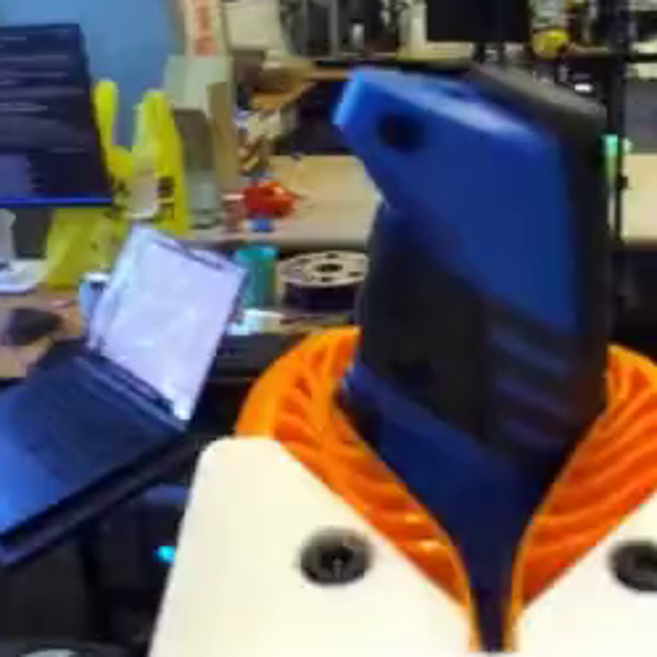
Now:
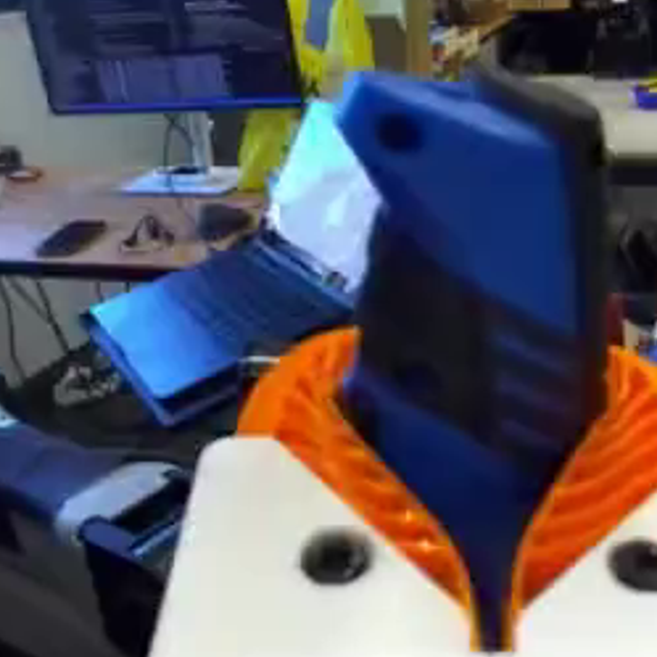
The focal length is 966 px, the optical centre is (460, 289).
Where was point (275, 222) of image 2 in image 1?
[97, 340]
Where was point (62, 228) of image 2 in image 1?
out of view
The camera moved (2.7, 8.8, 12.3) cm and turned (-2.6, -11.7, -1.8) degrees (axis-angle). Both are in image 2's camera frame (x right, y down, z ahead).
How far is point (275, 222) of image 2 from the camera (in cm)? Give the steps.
Same point in image 1: (97, 340)
Lens distortion: small
With the camera's turn undone = (97, 340) rotated by (2.6, 11.7, 1.8) degrees = (308, 287)
Disparity in y = 287 - 222 = 65 px
Pixels from centre = 287 - 289 = -2 px
Depth = (focal length · move down - pixels from centre · move ahead) / disparity = (966 · 8.8 - (-2) · 12.3) / 65 = (8500.8 - (-24.6)) / 65 = 8525.4 / 65 = 131.2 cm
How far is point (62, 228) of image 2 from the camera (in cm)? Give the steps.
Same point in image 1: out of view, so can't triangulate
Depth by eye ≈ 186.0 cm
